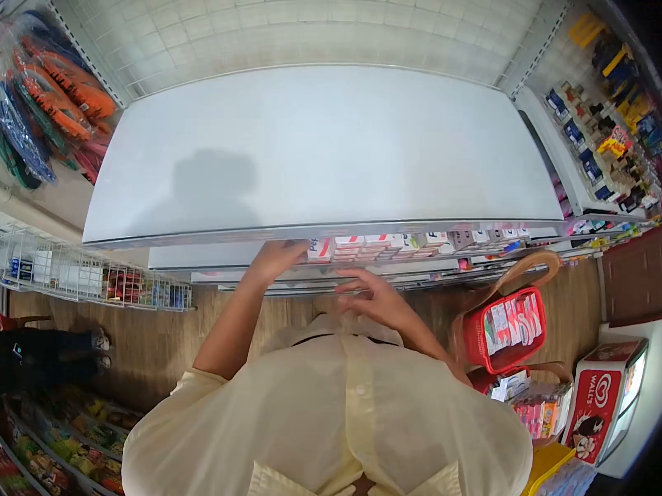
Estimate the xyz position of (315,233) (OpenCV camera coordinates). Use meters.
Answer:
(-0.019, -0.018, 0.312)

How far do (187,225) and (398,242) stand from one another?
0.34 meters

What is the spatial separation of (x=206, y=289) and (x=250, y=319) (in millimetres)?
1153

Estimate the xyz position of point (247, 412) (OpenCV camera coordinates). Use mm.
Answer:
(-70, 146, 182)

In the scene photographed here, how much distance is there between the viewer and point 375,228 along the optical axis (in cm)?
31.8

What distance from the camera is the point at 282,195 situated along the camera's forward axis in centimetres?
31.1

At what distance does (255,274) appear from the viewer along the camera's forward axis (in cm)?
39.4

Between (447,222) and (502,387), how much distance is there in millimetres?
818

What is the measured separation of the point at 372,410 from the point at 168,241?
0.32 m

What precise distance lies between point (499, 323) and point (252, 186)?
3.368ft

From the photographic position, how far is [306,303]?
1401 mm

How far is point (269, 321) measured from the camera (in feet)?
4.46

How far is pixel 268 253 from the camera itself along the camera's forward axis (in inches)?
16.57

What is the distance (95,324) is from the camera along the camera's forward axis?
1145mm

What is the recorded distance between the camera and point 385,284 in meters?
0.43

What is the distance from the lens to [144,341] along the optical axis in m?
1.21

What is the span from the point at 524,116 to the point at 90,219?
919mm

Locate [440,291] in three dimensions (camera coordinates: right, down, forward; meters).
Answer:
(0.656, 0.257, 1.407)

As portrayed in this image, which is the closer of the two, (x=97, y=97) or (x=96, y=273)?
(x=97, y=97)
